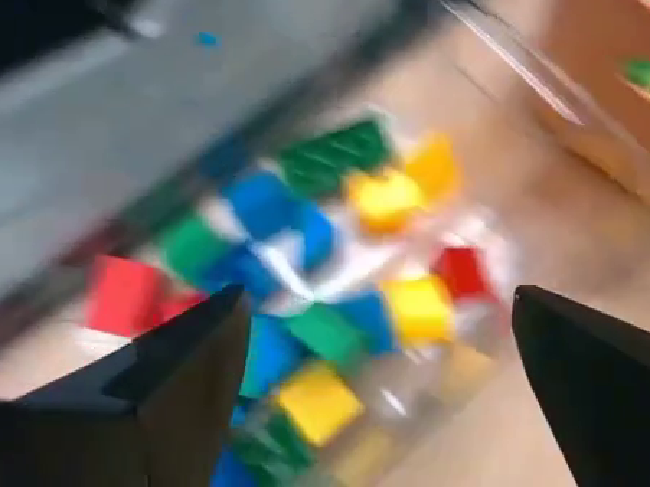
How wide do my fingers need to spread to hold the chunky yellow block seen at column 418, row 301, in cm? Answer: 3 centimetres
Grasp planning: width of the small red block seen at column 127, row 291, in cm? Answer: 3 centimetres
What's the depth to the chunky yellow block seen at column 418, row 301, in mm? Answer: 229 millimetres
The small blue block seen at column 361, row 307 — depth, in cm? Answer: 22 centimetres
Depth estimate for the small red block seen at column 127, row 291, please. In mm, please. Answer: 233 millimetres
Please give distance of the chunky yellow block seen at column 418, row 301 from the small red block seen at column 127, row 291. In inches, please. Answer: 6 inches
